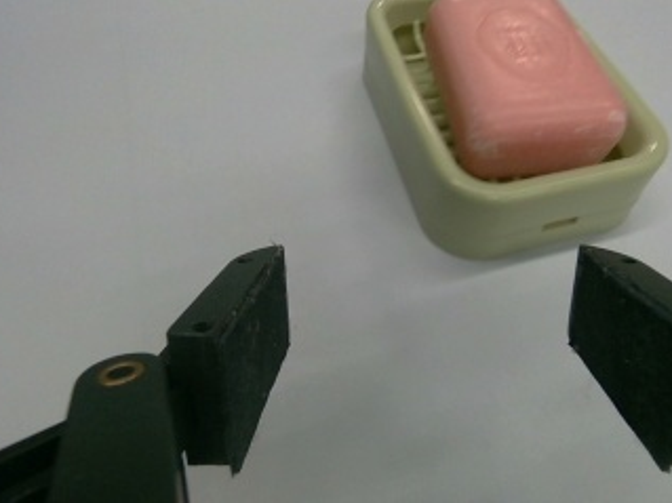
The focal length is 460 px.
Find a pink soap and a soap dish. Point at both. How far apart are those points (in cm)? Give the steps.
Pink soap: pixel (534, 106), depth ≈ 14.5 cm
Soap dish: pixel (485, 219), depth ≈ 14.9 cm
Gap across the image ≈ 3.9 cm
Depth gap = 14.9 - 14.5 = 0.4 cm
Distance = sqrt(gap across the image^2 + depth gap^2) = sqrt(3.9^2 + 0.4^2) = 3.9 cm
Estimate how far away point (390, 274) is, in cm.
16.2
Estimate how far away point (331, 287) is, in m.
0.16
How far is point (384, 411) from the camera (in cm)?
13.7
